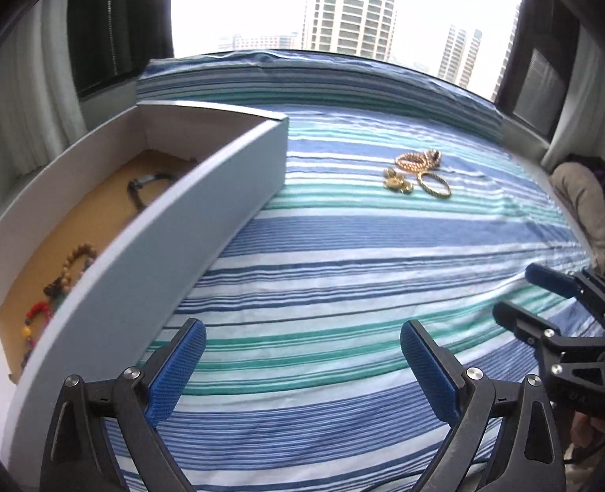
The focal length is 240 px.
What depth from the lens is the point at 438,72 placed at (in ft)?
2.068

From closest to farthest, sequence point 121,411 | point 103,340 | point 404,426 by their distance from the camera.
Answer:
point 121,411 → point 103,340 → point 404,426

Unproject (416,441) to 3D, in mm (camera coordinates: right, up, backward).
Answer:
(98, -165, -141)

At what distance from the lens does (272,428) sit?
150 millimetres

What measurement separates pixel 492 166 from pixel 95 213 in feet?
2.856

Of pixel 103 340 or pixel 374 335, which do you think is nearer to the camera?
pixel 103 340

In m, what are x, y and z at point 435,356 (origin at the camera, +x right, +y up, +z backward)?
(0.051, -0.042, -0.077)

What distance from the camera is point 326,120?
49.1cm

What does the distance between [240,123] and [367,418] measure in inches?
13.16

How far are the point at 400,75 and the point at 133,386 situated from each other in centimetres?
78.7

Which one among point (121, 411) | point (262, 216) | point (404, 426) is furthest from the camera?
point (262, 216)

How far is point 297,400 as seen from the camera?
0.166 m

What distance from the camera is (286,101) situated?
0.551 meters

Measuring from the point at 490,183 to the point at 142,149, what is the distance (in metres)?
0.728

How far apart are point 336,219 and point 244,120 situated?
6.52 inches

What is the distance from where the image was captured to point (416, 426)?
15.1 centimetres

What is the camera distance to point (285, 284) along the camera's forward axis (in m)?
0.234

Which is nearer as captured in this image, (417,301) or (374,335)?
(374,335)

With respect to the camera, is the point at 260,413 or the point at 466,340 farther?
the point at 466,340

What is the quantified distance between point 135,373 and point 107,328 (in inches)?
3.87

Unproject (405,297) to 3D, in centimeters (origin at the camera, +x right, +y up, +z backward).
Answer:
(10.7, -5.3, -23.4)

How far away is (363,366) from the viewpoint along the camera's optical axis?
0.188 metres

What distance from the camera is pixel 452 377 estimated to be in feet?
0.208
